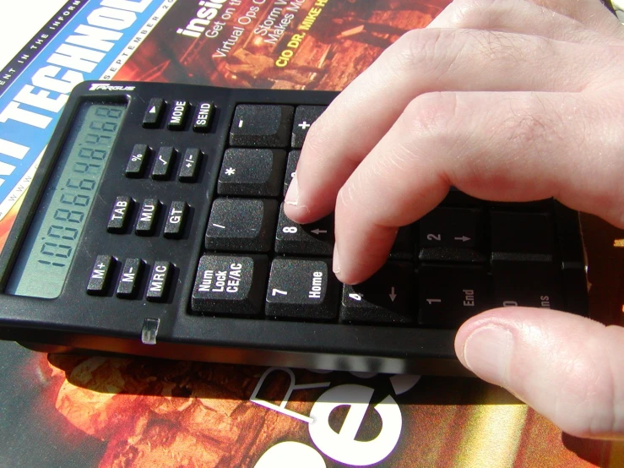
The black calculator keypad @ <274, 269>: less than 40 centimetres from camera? Yes
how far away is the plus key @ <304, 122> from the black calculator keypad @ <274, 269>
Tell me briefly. Roughly 4.5 centimetres.
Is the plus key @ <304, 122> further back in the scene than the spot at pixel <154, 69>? No
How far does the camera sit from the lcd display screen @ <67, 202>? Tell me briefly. Around 23.0 centimetres.
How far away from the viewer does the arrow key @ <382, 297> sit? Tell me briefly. 20.3 centimetres from the camera.
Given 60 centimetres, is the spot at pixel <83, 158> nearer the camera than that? Yes
